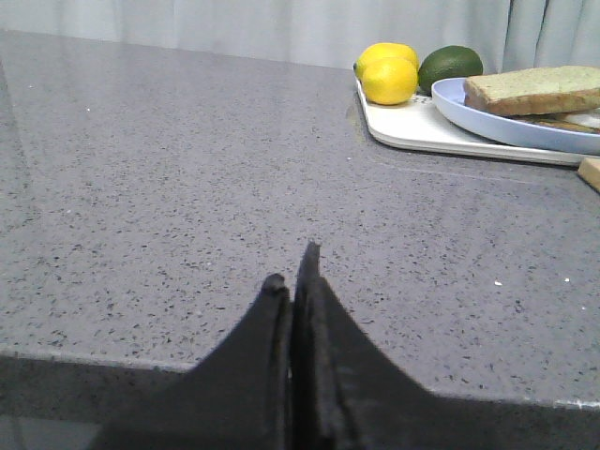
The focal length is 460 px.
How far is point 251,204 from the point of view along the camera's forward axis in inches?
12.24

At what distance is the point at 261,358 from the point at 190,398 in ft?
0.051

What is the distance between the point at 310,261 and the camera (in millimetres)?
130

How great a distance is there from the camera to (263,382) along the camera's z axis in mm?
69

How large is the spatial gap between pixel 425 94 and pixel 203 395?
2.038 ft

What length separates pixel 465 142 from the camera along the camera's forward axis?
0.470m

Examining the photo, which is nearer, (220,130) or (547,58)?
(220,130)

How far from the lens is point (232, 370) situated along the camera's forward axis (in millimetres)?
73

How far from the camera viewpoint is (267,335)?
8.6cm

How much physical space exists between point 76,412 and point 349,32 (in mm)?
673

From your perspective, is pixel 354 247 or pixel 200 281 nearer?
pixel 200 281

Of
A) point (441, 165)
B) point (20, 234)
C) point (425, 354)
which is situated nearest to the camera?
point (425, 354)

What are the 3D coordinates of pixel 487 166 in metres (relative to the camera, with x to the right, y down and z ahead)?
(0.169, -0.034, 0.419)

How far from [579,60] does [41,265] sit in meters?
0.811

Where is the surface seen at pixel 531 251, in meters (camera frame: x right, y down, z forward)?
(0.145, 0.030, 0.292)

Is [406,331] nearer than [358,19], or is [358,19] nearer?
[406,331]

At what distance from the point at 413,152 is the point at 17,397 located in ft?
1.159

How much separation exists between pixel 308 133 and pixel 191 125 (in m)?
0.113

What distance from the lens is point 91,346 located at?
19.1cm

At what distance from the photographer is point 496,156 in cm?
43.1

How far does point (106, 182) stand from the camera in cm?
32.0

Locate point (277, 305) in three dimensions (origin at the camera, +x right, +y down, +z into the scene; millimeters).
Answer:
(-5, 22, 100)

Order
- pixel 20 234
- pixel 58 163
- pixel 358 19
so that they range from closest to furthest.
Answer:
pixel 20 234 → pixel 58 163 → pixel 358 19
